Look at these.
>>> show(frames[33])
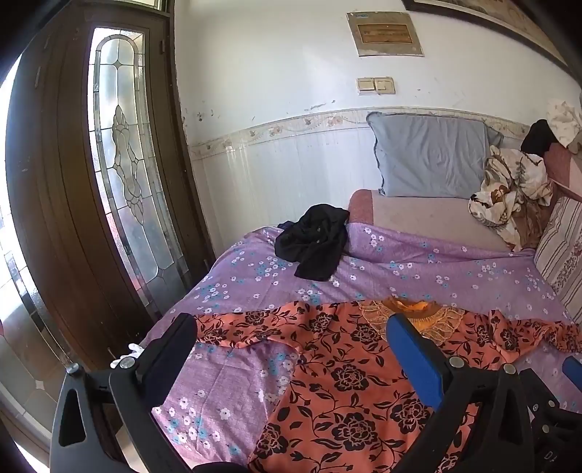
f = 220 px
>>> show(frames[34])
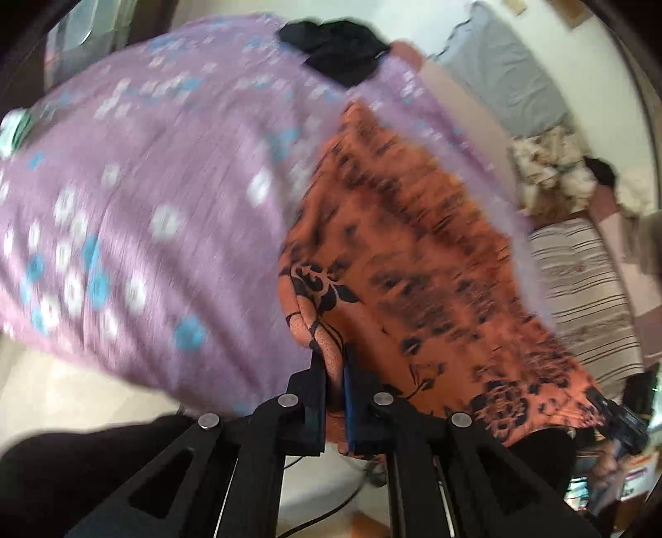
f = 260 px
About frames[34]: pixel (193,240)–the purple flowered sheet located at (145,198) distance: 5 cm
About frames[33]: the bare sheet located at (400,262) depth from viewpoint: 72 cm
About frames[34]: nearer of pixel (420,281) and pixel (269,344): pixel (269,344)
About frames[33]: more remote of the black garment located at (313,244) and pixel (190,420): the black garment located at (313,244)
